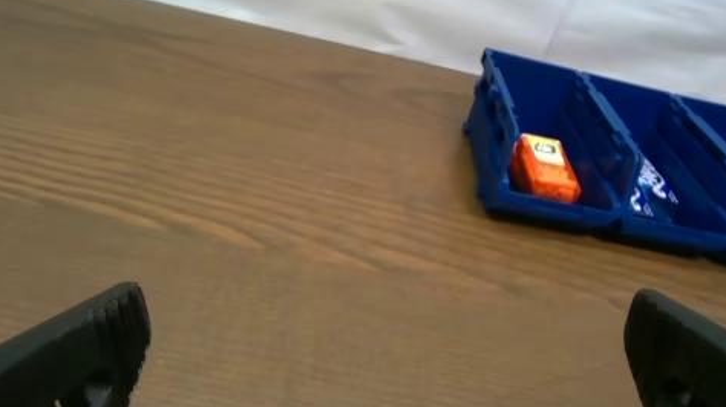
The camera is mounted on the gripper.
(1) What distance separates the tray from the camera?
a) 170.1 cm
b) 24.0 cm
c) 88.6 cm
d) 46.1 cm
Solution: d
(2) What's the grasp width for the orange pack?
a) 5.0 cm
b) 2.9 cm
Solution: a
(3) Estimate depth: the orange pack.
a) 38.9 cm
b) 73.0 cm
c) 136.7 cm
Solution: a
